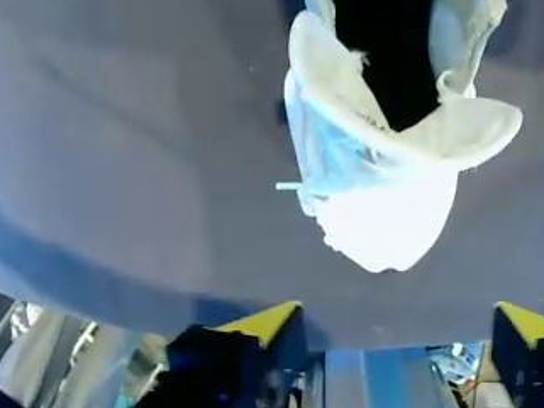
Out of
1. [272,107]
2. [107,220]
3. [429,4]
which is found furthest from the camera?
[107,220]

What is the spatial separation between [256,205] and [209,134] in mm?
66

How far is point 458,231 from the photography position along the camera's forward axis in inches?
10.38

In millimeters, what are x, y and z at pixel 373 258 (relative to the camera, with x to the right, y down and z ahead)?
(61, 34, 211)

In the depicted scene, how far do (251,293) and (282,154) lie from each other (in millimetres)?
141

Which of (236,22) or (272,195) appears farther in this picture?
(272,195)

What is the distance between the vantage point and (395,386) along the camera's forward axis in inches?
22.98

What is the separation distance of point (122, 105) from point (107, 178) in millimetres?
69

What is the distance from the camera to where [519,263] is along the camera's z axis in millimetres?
270

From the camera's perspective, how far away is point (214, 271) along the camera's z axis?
32.5cm

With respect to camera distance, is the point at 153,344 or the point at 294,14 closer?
the point at 294,14

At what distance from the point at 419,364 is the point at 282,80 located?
662mm

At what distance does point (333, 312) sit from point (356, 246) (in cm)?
14.4

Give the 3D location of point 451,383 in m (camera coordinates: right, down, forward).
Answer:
(0.516, 0.591, 0.928)

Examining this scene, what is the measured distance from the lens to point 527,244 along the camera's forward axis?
259mm

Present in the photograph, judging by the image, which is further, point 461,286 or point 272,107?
point 461,286

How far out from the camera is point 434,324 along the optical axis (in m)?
0.319

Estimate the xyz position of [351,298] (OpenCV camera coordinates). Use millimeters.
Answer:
(69, 88, 315)

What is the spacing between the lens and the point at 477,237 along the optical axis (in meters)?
0.264

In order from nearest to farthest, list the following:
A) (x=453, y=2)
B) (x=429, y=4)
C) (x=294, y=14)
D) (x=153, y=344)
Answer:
(x=453, y=2), (x=429, y=4), (x=294, y=14), (x=153, y=344)

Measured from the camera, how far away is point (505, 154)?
8.87 inches

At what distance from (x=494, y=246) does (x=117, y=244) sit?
35.4 centimetres

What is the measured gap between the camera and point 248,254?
12.14 inches
